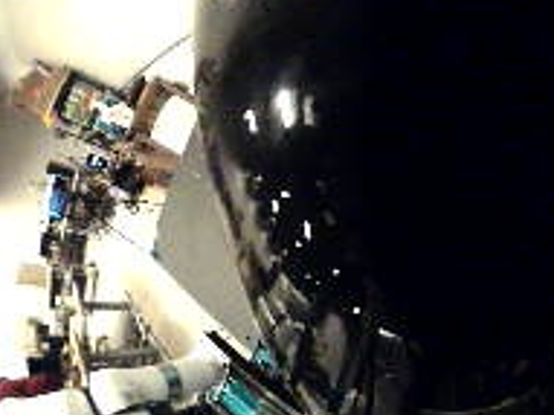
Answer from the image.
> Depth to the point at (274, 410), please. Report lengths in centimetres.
Around 39.0 cm.
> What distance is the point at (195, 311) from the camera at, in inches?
60.5 in or so.
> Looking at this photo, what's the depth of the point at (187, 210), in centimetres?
The point at (187, 210) sits about 62.9 cm away.
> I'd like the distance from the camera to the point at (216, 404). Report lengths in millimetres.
Estimated at 469 mm.
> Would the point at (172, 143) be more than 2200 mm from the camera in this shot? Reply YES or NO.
NO
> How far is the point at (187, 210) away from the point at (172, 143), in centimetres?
~65.7 cm
